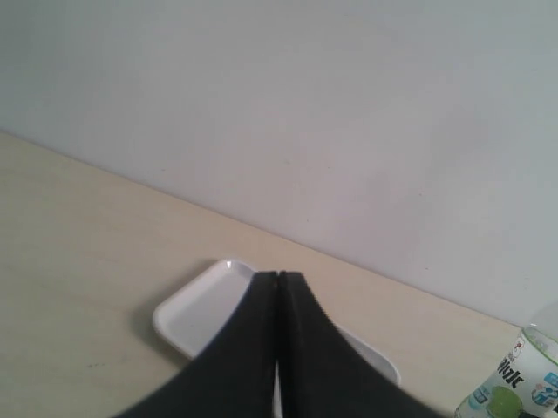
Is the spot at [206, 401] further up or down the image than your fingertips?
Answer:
In the image, the spot at [206, 401] appears further down.
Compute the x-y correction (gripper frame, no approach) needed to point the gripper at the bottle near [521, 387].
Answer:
Move the gripper 23.3 cm right and 25.3 cm down.
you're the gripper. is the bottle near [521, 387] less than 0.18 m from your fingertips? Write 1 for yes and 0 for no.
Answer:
0
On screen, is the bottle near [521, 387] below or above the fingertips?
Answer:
The bottle near [521, 387] appears below the fingertips in the image.
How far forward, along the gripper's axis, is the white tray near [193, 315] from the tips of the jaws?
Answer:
28.2 cm from the fingertips.
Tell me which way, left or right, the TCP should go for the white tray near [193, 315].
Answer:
For the white tray near [193, 315], it's left.
